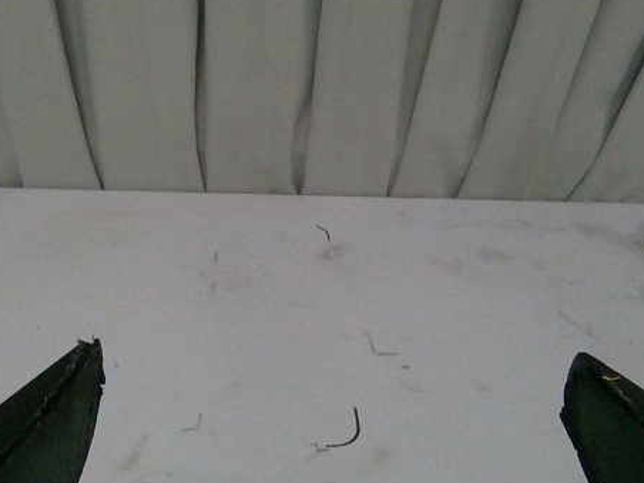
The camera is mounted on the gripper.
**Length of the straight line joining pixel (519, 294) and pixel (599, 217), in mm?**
223 mm

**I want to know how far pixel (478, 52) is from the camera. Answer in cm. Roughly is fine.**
60 cm

